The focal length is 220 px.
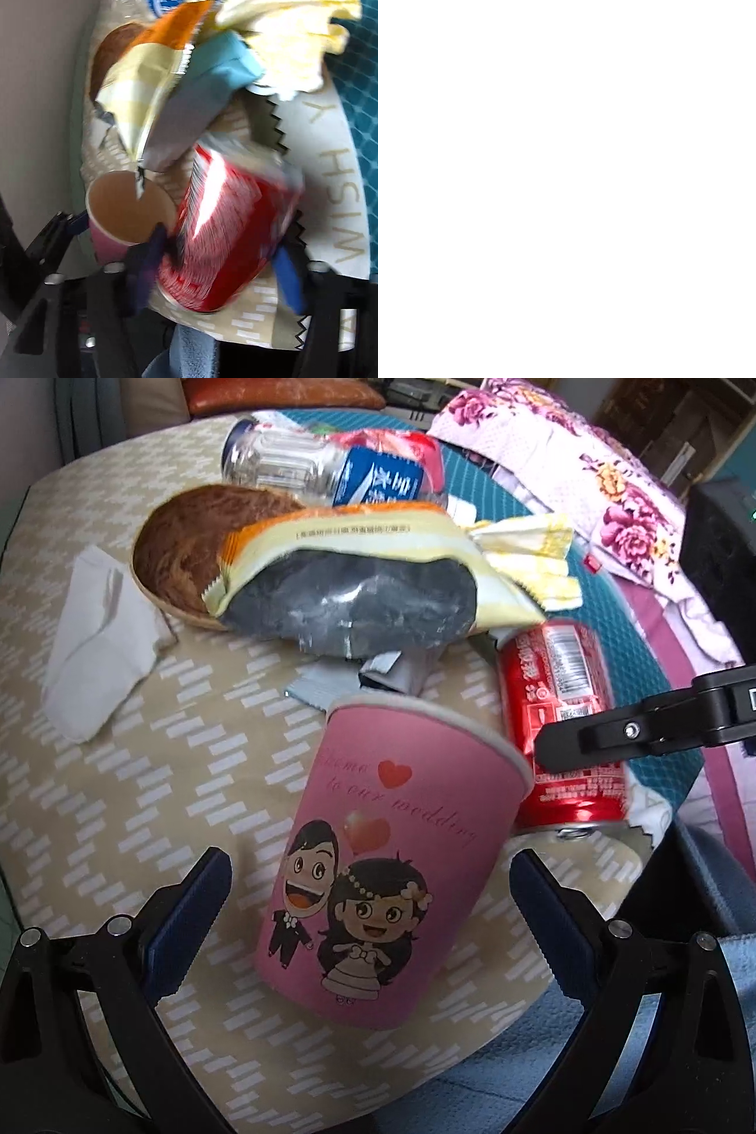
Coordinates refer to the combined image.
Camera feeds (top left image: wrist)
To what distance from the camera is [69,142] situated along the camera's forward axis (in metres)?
0.388

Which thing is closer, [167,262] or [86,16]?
[167,262]

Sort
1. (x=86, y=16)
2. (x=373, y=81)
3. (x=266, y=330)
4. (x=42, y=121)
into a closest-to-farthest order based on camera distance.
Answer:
(x=373, y=81), (x=266, y=330), (x=42, y=121), (x=86, y=16)

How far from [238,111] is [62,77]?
0.453 m

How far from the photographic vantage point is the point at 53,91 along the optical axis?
36.7cm

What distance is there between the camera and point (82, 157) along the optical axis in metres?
0.309

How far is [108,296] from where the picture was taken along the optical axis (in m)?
0.063

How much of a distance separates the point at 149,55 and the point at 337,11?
0.305 feet

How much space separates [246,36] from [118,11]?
310 millimetres

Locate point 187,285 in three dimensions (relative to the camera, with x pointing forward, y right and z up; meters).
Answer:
(0.100, -0.002, -0.048)

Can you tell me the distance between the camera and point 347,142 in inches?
3.56

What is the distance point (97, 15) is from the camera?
32.8cm

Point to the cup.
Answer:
[127, 216]

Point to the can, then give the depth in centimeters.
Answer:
(230, 237), 8.3 centimeters

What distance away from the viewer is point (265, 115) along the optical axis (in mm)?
121

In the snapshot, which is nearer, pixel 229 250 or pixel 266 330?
pixel 229 250

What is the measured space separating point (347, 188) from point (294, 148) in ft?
0.130

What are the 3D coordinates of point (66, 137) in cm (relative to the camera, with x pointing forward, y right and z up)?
(38.6, -25.9, 9.9)

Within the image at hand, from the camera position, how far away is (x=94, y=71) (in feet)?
0.630
